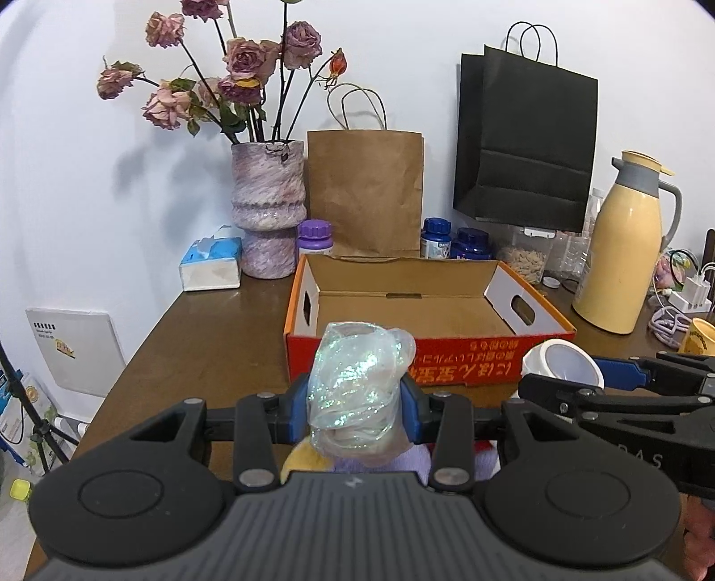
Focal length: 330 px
distance the brown paper bag at column 367, row 192 to the yellow thermos jug at column 626, row 250 (centimeters) = 45
farther object (the open red cardboard box at column 469, row 358 | the yellow thermos jug at column 626, row 250) = yellow thermos jug
the brown paper bag at column 367, row 192 camera range (centimeters) = 55
depth at the tape roll at column 559, row 364 (centimeters) = 17
measured depth of the spot at pixel column 93, row 312 (centimeters) = 70
dist the open red cardboard box at column 469, row 358 to the tape roll at column 559, row 364 (centimeters) = 15
